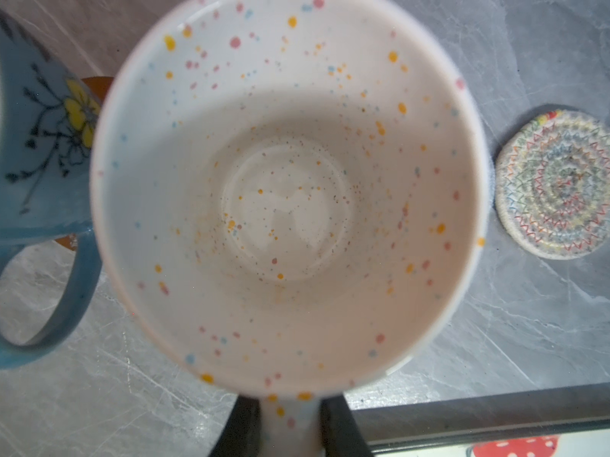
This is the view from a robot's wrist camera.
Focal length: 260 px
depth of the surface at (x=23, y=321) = 16.7 cm
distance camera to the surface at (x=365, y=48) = 6.0 cm
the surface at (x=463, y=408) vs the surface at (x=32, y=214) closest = the surface at (x=32, y=214)
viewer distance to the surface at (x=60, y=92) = 7.9 cm
